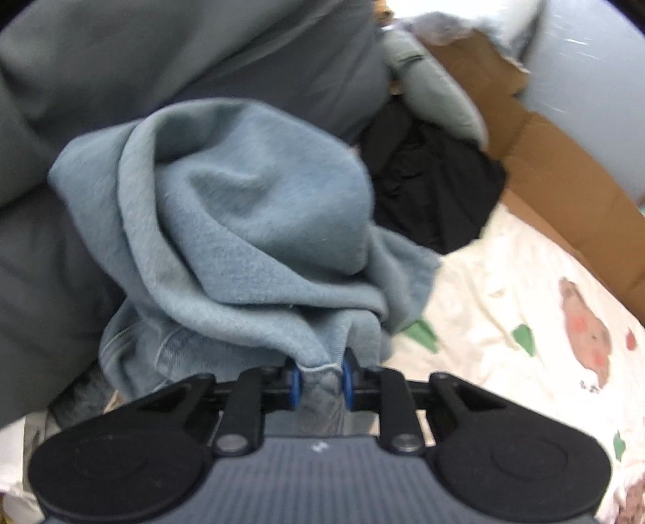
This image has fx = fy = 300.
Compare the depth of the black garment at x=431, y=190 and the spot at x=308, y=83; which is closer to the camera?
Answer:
the spot at x=308, y=83
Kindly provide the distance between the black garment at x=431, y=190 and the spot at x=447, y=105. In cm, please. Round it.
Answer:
approx. 15 cm
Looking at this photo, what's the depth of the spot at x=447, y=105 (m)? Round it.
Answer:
approx. 0.39 m
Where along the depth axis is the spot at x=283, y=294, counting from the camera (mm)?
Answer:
approx. 125 mm
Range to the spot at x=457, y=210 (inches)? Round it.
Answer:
approx. 16 in
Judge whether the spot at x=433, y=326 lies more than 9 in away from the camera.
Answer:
yes
